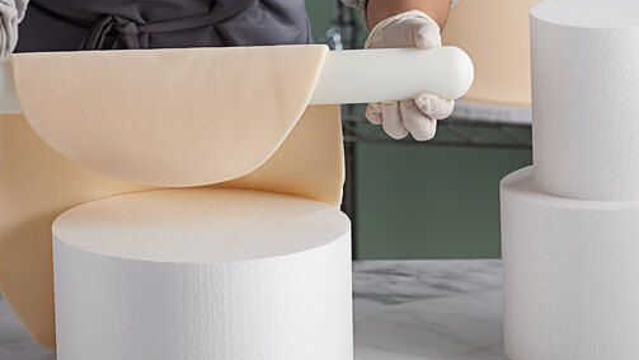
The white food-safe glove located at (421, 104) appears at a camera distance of 5.5 feet.
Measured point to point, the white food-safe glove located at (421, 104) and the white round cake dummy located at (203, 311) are 0.7 feet apart.
